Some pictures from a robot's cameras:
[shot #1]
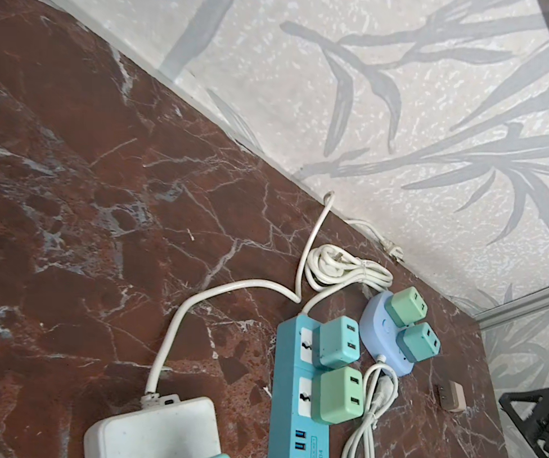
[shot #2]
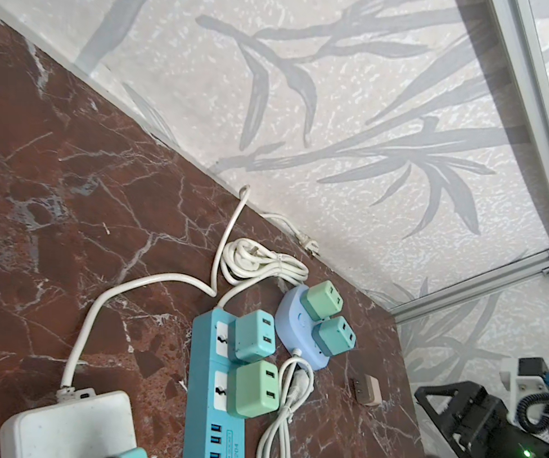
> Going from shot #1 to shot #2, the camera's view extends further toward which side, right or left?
right
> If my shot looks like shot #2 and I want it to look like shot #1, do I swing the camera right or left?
left
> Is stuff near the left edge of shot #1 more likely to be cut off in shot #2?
yes
